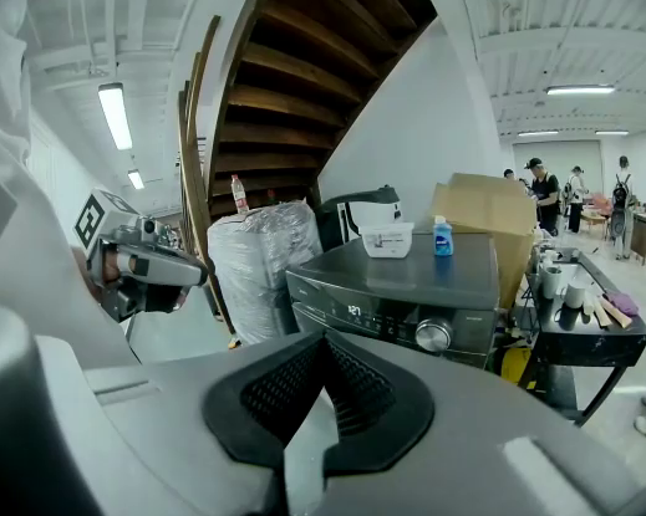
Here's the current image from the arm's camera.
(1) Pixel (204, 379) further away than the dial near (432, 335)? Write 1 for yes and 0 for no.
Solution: 0
